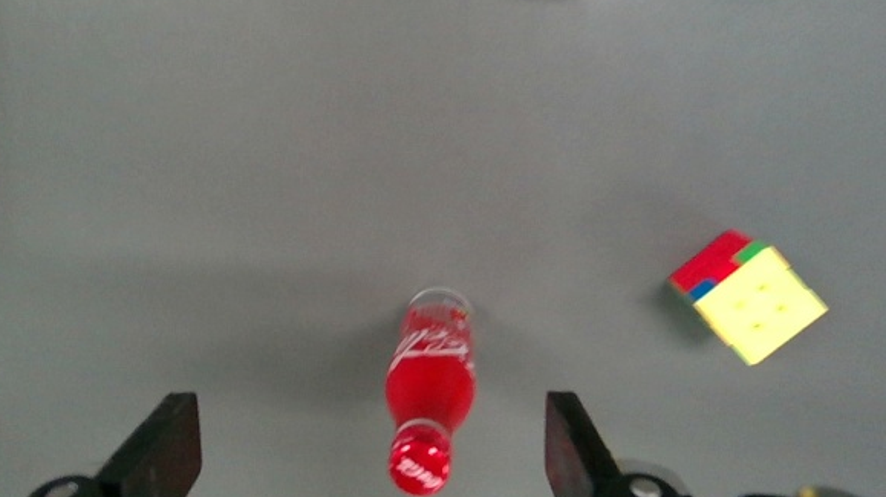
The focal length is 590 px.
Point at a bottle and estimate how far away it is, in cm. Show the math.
Pixel: (432, 369)
Edge pixels: (386, 391), (475, 391)
Apparent span = 475 − 386 = 89 px
Physical span ≈ 5.1 cm
Depth = focal length × physical span / apparent span = 590 × 5.1 / 89 = 33.8 cm
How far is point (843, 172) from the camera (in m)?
0.406
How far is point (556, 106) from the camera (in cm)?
41.5
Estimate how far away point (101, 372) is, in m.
0.475
